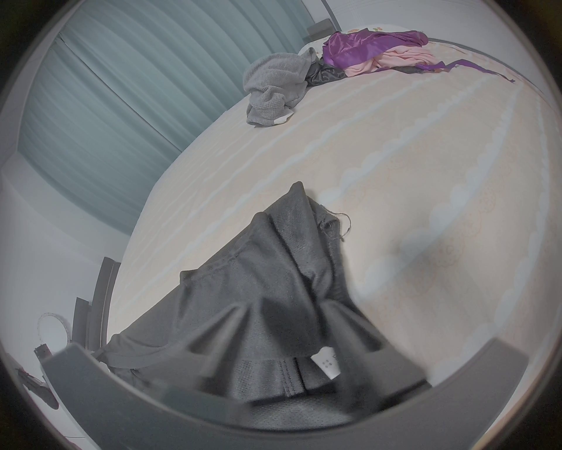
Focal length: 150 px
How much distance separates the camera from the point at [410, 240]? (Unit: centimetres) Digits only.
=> 8.2
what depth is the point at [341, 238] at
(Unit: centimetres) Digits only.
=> 10.8
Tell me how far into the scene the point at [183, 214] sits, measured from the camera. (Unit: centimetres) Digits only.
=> 28.6
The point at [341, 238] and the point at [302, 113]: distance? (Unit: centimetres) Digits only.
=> 25.1
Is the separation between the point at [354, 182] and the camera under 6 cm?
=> No.
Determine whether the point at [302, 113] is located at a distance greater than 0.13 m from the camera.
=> Yes.
